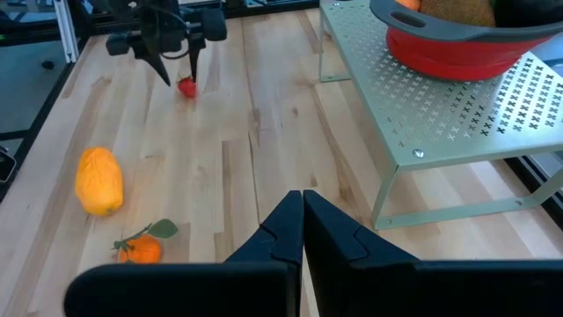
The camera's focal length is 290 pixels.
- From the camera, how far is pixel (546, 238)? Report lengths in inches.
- It's 13.3 inches away.
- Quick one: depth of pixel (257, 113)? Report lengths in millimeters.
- Maybe 495 millimeters.
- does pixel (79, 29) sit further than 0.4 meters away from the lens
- Yes.
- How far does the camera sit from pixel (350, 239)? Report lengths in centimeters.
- The camera is 6.8 centimeters from pixel (350, 239).
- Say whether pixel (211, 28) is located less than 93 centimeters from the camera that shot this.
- Yes.
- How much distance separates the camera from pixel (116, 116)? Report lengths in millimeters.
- Roughly 506 millimeters from the viewpoint.
